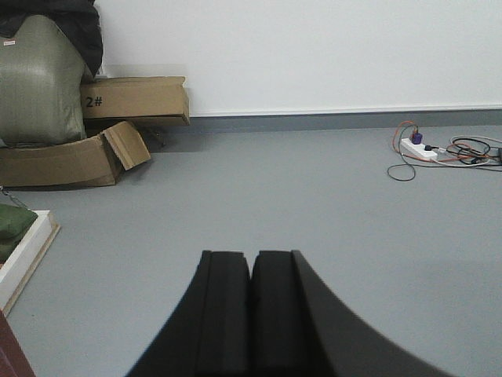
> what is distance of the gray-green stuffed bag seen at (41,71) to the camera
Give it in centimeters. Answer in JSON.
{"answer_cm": 165.9}
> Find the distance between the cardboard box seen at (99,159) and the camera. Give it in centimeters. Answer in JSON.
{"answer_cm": 179.0}
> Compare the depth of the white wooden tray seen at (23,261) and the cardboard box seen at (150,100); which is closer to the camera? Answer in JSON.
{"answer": "white wooden tray"}
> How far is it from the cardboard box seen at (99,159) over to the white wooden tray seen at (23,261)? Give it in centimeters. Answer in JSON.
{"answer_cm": 57.3}
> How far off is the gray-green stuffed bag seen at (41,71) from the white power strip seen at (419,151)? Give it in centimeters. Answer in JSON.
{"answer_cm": 183.5}
